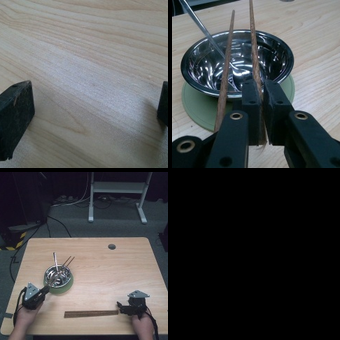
Compute the depth of the steel bowl located at x=200, y=66 in camera coordinates. Roughly is fine.
Answer: roughly 200 mm
For this image, determine the depth of the green mat located at x=197, y=108. Roughly is fine.
Answer: roughly 188 mm
Estimate depth: the surface at x=229, y=11. Roughly is fine.
Answer: roughly 421 mm
